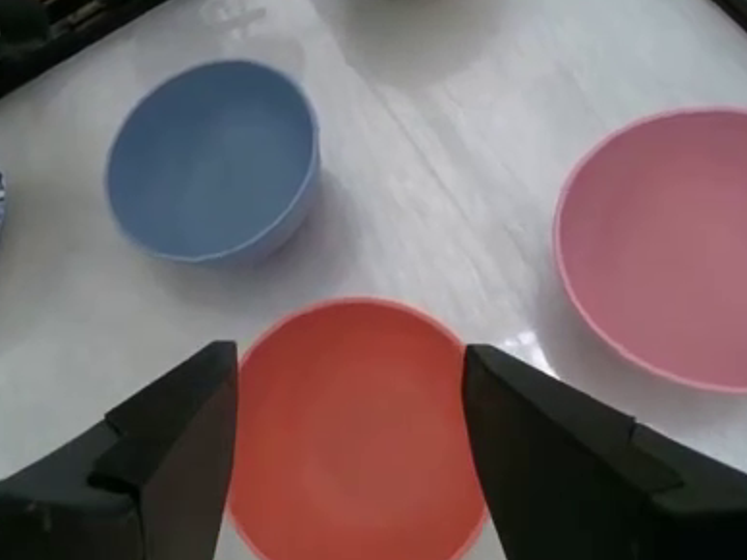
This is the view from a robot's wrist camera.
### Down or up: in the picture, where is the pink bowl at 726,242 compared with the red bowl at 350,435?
up

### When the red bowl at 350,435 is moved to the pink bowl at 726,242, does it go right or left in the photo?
right

